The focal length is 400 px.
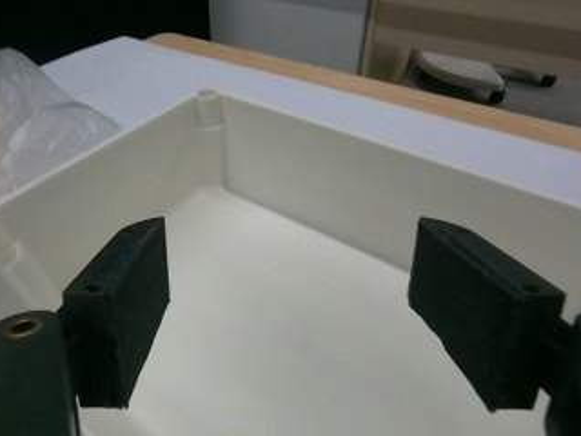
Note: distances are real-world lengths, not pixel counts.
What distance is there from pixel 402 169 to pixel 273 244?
0.331 feet

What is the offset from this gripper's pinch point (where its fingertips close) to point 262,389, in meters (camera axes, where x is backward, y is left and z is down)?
(-0.093, 0.014, 0.083)

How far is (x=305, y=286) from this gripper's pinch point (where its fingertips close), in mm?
149

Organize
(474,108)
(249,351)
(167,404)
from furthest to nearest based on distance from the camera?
(474,108)
(249,351)
(167,404)

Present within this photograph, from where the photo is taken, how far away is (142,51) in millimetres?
569

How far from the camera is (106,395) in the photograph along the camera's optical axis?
70mm

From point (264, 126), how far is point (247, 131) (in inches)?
0.62

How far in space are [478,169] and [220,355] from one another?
10.77 inches

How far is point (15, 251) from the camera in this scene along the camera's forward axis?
19.6 cm

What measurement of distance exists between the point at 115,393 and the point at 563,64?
4.907ft

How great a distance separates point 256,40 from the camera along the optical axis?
156.5 centimetres

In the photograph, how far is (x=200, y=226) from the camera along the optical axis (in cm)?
29.3

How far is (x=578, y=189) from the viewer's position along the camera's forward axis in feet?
1.126

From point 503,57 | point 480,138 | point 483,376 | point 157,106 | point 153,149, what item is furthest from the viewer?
point 503,57

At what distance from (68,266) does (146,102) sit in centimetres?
26.9

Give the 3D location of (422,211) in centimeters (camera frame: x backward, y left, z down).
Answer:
(-24.5, -7.8, -0.4)

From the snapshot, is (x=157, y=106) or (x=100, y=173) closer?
(x=100, y=173)

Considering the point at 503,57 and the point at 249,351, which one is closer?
the point at 249,351

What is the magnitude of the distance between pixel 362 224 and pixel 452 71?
5.563 ft

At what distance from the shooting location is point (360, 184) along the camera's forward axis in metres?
0.258

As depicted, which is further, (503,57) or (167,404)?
(503,57)

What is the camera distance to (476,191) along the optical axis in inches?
8.82

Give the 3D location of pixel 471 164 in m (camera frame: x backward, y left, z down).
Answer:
(-0.365, -0.159, -0.048)

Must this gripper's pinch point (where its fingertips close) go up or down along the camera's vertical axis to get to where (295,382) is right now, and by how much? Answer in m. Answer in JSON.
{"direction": "down", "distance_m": 0.080}

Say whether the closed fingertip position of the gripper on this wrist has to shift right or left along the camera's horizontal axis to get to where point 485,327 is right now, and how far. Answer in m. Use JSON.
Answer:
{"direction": "right", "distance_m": 0.038}

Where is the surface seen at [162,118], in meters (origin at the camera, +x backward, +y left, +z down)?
(-0.262, 0.087, -0.067)

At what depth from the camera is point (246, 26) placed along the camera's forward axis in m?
1.538
